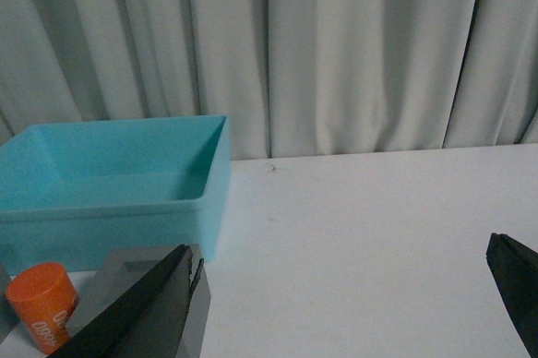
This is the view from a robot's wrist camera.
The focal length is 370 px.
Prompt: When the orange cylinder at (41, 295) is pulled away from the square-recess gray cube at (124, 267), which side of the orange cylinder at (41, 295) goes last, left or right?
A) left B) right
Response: B

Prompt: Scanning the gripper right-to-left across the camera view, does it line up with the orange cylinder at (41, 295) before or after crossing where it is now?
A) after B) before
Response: A

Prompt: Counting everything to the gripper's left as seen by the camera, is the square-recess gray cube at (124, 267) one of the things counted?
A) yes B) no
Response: A

